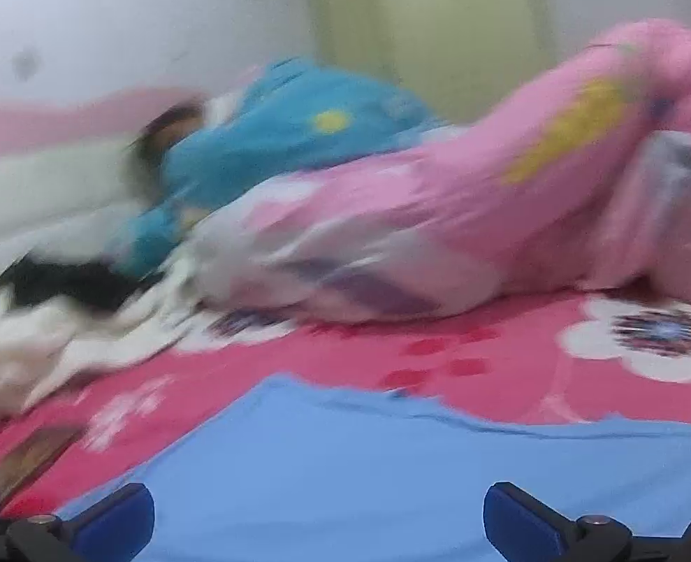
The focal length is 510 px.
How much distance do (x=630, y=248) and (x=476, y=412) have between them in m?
0.346

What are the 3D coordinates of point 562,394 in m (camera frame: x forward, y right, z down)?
(0.422, 0.191, 0.094)

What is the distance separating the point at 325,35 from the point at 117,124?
137.0 centimetres

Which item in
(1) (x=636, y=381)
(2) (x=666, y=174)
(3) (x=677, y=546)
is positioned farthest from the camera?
(2) (x=666, y=174)

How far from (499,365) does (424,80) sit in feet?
6.428

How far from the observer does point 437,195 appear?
58.3 centimetres

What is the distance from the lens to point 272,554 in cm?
26.4

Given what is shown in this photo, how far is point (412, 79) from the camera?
7.274ft

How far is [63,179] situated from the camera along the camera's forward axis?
118.2cm

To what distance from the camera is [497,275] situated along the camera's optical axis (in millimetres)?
637

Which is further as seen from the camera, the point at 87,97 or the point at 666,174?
the point at 87,97

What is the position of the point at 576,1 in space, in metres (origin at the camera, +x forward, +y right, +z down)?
(2.131, 1.123, -1.414)

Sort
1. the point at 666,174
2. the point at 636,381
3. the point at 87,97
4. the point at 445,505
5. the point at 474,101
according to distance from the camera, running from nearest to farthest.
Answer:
the point at 445,505 < the point at 636,381 < the point at 666,174 < the point at 87,97 < the point at 474,101

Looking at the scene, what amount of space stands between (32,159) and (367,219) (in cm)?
96.7

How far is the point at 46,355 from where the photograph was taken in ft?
1.791

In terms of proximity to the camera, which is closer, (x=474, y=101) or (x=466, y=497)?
(x=466, y=497)

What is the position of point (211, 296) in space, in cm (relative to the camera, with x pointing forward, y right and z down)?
(84.2, -21.9, 2.3)

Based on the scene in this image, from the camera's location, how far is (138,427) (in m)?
0.454

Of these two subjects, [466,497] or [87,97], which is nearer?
[466,497]

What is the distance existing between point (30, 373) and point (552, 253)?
664 millimetres

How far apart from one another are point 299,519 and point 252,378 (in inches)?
10.75

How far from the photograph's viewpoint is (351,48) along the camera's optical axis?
231.1 cm

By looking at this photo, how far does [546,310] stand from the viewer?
2.039 ft
